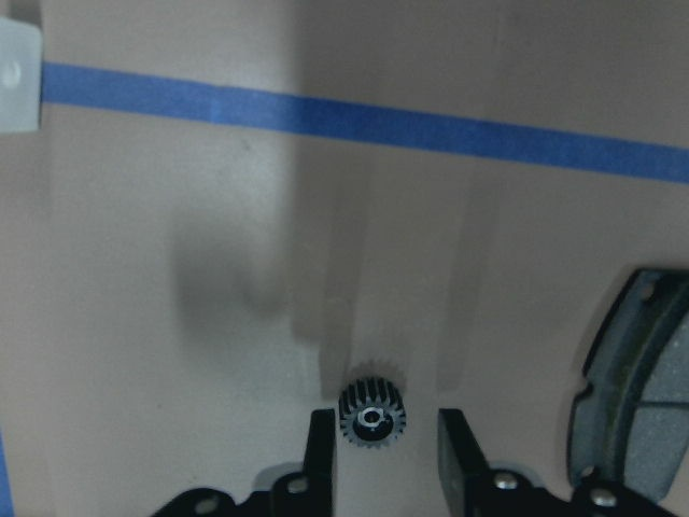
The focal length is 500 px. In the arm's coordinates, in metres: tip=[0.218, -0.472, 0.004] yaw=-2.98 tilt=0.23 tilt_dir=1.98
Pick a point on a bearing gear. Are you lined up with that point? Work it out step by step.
Bearing gear: at (371, 415)
Where the gripper would land: (385, 434)
Error right in the image ≈ -0.003 m
Error up in the image ≈ 0.005 m
Image right, in the arm's axes = (cos(yaw), sin(yaw)) = (cos(-2.98), sin(-2.98)) = (-0.987, -0.161)
Image up, in the arm's axes = (-sin(yaw), cos(yaw)) = (0.161, -0.987)
Move = error right × image right + error up × image up = -0.003 × (-0.987, -0.161) + 0.005 × (0.161, -0.987) = (0.004, -0.004) m
New position = tip + move = (0.218, -0.472) + (0.004, -0.004) = (0.222, -0.476) m
Distance to move = √(0.004² + (-0.004)²) = 0.006 m
Lined up (within 0.02 m)? 0.006 < 0.02, so yes
